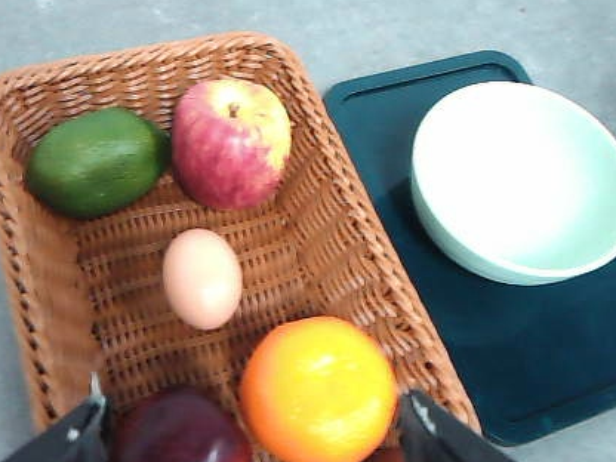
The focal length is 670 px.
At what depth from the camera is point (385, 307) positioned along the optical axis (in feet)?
1.196

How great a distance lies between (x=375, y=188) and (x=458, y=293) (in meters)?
0.090

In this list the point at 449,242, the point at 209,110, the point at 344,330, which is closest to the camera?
the point at 344,330

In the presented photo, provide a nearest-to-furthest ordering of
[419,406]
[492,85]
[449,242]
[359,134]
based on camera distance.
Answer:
[419,406], [449,242], [492,85], [359,134]

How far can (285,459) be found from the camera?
32.4cm

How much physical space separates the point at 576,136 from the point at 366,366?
0.768ft

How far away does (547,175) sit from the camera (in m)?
0.470

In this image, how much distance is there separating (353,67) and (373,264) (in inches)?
7.98

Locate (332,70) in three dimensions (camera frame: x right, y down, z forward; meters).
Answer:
(0.018, -0.121, 0.513)

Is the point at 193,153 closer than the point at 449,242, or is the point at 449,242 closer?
the point at 193,153

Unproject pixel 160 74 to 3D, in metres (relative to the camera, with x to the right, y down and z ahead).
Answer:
(-0.092, -0.097, 0.417)

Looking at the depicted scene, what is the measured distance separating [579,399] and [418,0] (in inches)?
13.16

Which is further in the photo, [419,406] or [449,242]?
[449,242]

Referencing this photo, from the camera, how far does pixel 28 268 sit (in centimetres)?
32.8

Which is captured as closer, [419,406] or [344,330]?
[419,406]

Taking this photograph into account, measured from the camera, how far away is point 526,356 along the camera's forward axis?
42.4 cm

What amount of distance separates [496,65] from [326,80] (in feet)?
0.444

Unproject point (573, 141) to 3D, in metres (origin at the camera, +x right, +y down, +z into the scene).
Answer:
(0.174, -0.059, 0.460)

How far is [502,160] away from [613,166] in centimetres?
6.8

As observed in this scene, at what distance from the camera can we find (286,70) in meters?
0.426

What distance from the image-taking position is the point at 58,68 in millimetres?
392

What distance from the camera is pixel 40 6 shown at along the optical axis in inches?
19.48

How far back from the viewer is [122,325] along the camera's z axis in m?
0.378
